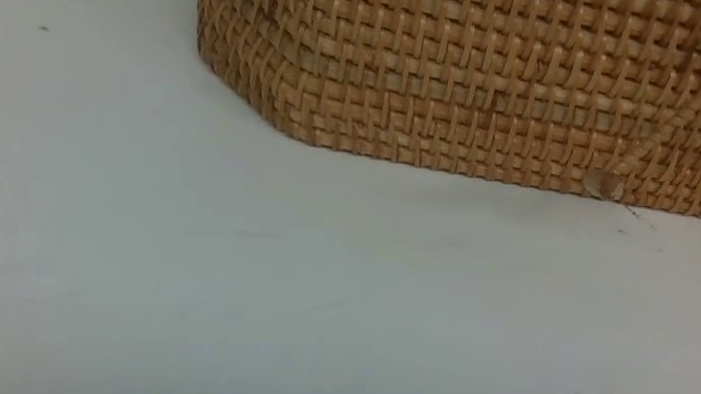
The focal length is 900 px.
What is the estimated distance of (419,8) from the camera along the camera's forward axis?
0.27 metres

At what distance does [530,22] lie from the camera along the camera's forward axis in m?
0.28

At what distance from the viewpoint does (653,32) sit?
279 millimetres

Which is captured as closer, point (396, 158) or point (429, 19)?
point (429, 19)

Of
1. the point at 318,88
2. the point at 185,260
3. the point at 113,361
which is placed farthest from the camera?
the point at 318,88

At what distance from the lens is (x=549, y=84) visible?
0.949 ft

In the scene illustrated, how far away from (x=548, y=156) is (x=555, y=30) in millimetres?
48

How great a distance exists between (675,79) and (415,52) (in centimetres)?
8.2

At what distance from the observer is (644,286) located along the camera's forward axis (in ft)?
0.97

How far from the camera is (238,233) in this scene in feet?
0.90

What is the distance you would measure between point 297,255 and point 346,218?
0.98 inches

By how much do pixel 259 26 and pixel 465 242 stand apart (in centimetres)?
9.7

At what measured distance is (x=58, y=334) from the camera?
0.23 meters

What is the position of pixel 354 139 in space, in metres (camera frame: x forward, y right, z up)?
(0.308, 0.001, 0.019)

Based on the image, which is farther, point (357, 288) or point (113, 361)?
point (357, 288)

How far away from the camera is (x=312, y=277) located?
0.876ft

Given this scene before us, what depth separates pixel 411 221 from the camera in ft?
0.97

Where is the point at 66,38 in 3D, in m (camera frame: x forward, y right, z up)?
(0.326, -0.101, 0.056)

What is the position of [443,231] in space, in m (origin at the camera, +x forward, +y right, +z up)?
(0.294, 0.030, -0.011)

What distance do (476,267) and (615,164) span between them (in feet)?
0.18

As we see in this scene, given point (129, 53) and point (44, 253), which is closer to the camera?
point (44, 253)

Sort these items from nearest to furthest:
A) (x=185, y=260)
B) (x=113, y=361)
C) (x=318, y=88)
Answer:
(x=113, y=361) → (x=185, y=260) → (x=318, y=88)
